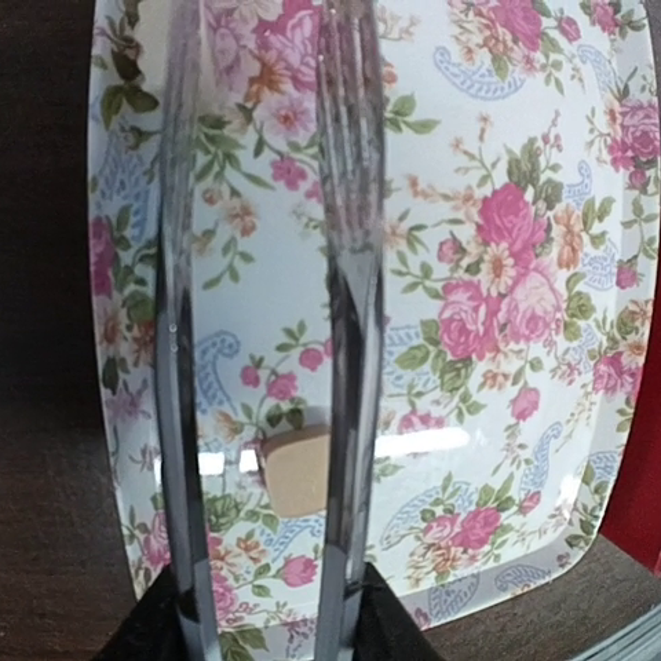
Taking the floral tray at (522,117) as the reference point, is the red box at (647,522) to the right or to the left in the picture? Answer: Right.
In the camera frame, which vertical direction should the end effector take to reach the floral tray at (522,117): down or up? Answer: Up.
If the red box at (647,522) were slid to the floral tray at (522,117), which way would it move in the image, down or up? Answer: Up.
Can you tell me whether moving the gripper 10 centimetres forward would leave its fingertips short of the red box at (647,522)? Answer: No.
